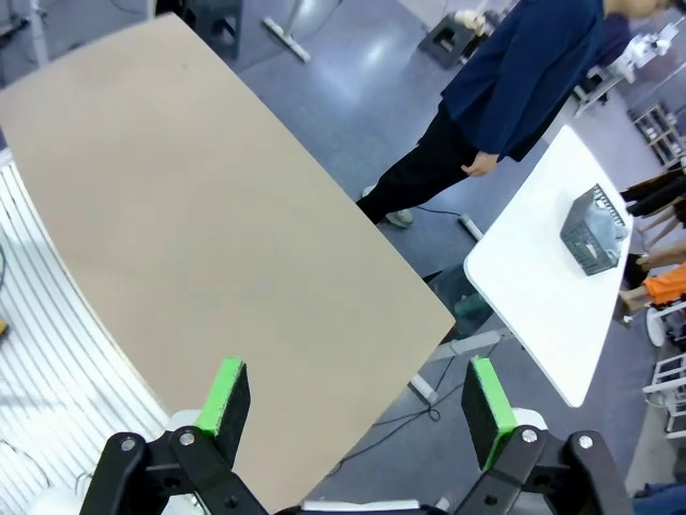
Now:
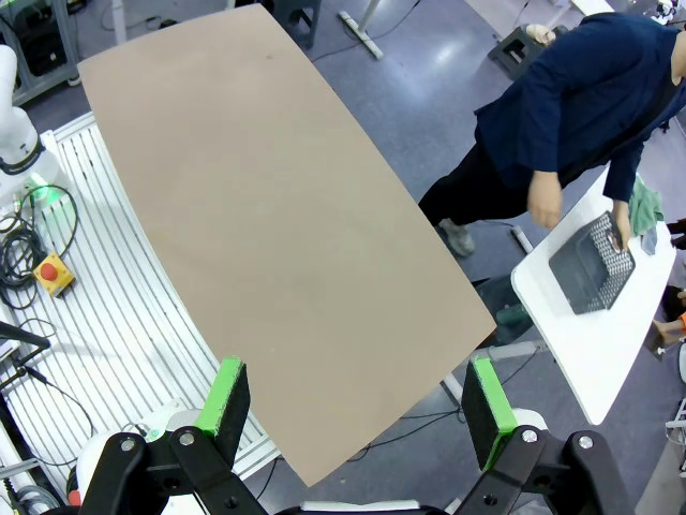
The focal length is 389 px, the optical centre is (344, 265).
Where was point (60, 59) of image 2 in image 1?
out of view
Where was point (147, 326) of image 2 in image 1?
[86, 368]
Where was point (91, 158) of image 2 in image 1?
[13, 195]
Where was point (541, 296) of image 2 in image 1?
[499, 283]
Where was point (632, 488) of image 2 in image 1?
[620, 458]
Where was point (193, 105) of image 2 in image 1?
[108, 126]
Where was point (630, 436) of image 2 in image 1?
[610, 407]
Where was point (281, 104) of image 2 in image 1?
[200, 114]
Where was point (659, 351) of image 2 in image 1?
[626, 319]
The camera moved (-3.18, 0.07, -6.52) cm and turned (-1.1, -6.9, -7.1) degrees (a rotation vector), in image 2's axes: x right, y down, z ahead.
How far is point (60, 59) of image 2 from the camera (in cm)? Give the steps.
Match in image 1: out of view, so can't triangulate
Depth ≈ 149.8 cm
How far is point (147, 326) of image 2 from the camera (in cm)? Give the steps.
Match in image 1: (86, 368)
Lens distortion: too large to triangulate
Depth ≈ 80.8 cm
